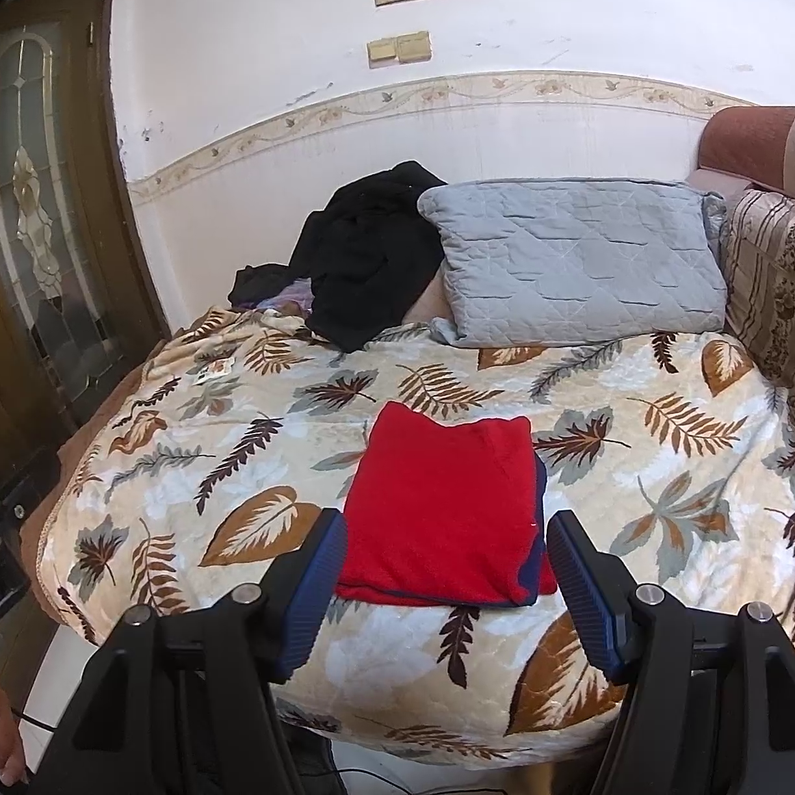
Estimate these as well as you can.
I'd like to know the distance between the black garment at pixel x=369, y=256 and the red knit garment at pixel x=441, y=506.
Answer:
I'd say 24.5 in.
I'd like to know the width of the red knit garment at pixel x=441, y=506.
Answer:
7.5 in wide.
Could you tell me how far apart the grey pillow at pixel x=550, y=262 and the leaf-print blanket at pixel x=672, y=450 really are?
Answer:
It comes to 15.6 in.
